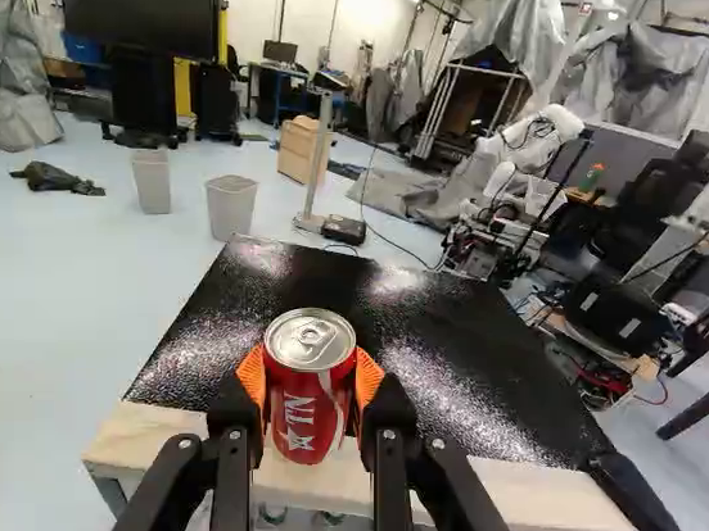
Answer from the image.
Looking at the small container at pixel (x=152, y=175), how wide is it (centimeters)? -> 22.8
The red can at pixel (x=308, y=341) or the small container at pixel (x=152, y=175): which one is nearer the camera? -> red can
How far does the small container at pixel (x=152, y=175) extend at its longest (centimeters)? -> 42.8
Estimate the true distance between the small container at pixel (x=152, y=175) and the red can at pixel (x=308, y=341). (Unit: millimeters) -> 2390
